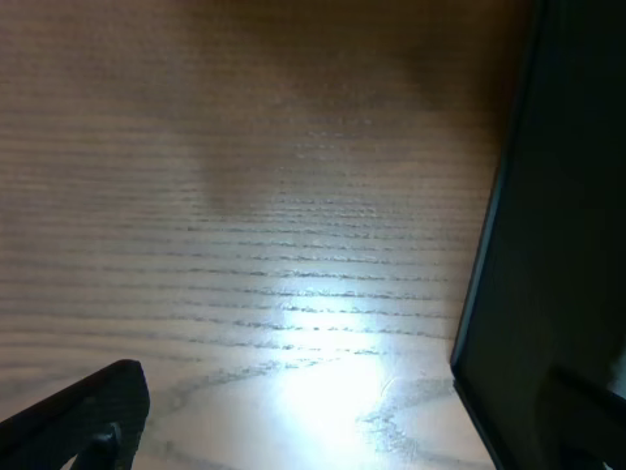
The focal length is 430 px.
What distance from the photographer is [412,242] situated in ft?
0.56

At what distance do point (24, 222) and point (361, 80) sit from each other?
139 millimetres

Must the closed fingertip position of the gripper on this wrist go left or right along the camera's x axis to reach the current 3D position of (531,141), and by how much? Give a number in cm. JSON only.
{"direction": "right", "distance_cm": 7.1}

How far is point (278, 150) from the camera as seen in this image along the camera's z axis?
16.0 centimetres

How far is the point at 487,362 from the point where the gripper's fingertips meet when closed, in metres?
0.09

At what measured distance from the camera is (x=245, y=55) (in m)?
0.15

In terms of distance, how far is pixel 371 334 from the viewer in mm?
183

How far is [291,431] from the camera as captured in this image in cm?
19.8

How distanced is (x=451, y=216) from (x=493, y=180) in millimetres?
21

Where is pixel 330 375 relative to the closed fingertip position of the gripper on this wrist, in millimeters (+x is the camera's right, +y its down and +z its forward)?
(4, 29, 94)

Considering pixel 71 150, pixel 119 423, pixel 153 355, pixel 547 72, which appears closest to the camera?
pixel 119 423

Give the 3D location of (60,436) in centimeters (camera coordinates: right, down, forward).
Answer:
(-4.2, 3.3, 7.2)

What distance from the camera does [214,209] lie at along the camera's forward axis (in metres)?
0.17

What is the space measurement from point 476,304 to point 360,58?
0.353 ft

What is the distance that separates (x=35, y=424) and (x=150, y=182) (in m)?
0.11

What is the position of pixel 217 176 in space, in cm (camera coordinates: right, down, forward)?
(-3.6, -2.2, 16.2)

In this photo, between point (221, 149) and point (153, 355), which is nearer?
point (221, 149)

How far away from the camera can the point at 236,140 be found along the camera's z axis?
6.24 inches

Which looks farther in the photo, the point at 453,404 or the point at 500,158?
the point at 453,404

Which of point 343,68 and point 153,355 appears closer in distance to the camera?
point 343,68

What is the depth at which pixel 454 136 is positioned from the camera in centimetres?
15.9

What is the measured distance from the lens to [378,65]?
0.15m

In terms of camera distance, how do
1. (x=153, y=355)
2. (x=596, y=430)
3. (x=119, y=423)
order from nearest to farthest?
(x=596, y=430) → (x=119, y=423) → (x=153, y=355)

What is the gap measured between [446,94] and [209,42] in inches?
3.42

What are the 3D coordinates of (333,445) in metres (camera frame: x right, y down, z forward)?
(0.010, 0.100, 0.201)

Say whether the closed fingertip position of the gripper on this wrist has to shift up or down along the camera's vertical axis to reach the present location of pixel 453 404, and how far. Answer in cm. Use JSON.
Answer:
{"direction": "down", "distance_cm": 4.6}

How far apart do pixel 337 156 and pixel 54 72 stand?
10.3cm
